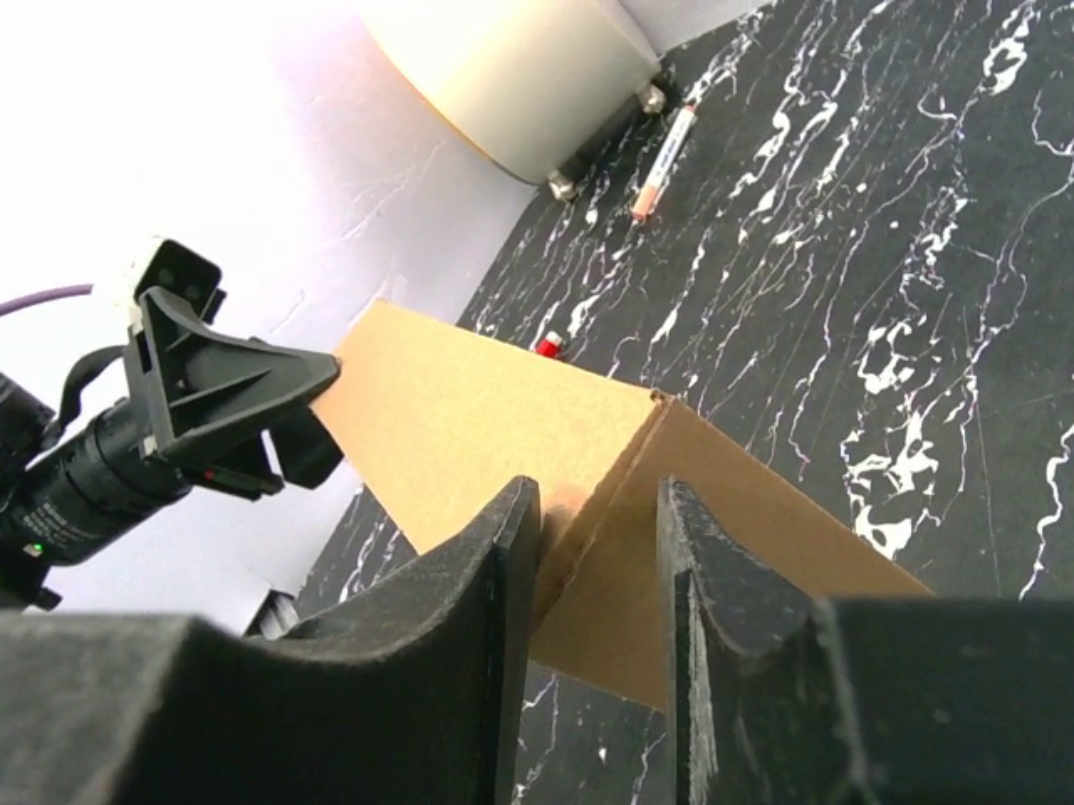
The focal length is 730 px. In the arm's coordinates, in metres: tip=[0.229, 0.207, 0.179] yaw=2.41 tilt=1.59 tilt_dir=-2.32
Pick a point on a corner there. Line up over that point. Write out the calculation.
Corner there: pixel (596, 505)
Where the gripper would land: (599, 496)
Offset right in the image ≈ 0.001 m
Offset up in the image ≈ -0.004 m
Image right, in the arm's axes = (cos(yaw), sin(yaw)) = (cos(2.41), sin(2.41)) = (-0.744, 0.668)
Image up, in the arm's axes = (-sin(yaw), cos(yaw)) = (-0.668, -0.744)
Move = offset right × image right + offset up × image up = 0.001 × (-0.744, 0.668) + (-0.004) × (-0.668, -0.744) = (0.002, 0.004) m
Target = tip + move = (0.229, 0.207) + (0.002, 0.004) = (0.231, 0.211) m
Distance to move = √(0.002² + 0.004²) = 0.004 m
Lined up already (within 0.02 m)? 0.004 < 0.02, so yes
